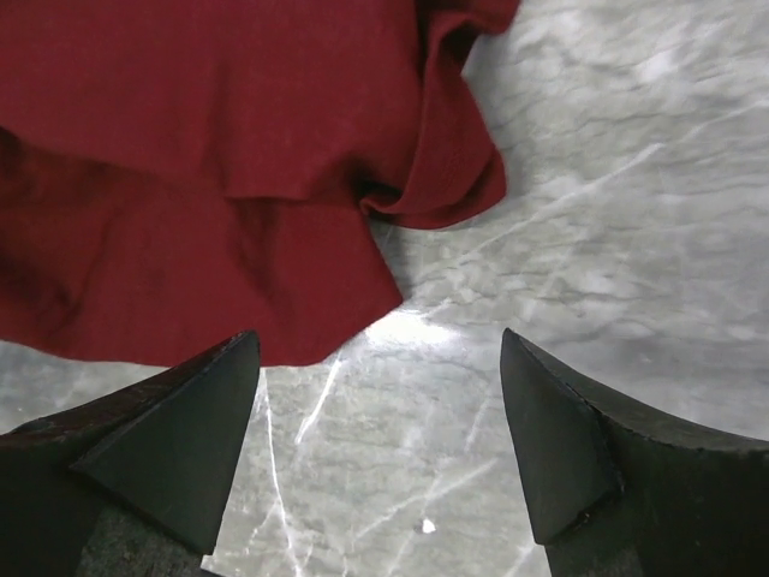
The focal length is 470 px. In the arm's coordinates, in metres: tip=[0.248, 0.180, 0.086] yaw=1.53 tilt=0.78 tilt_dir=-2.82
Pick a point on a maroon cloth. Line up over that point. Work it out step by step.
Maroon cloth: pixel (201, 150)
Where the gripper would land: (439, 300)
Gap right in the picture ≈ -0.090 m
Gap up in the picture ≈ 0.067 m
Picture right, in the arm's axes = (cos(yaw), sin(yaw)) = (cos(1.53), sin(1.53)) = (0.041, 0.999)
Picture up, in the arm's axes = (-sin(yaw), cos(yaw)) = (-0.999, 0.041)
Move = gap right · picture right + gap up · picture up = -0.090 · (0.041, 0.999) + 0.067 · (-0.999, 0.041) = (-0.071, -0.087) m
Goal = tip + move = (0.248, 0.180) + (-0.071, -0.087) = (0.177, 0.093) m
Distance to move = √((-0.071)² + (-0.087)²) = 0.112 m
Lined up before the move (within 0.02 m)? 0.112 ≥ 0.02, so no
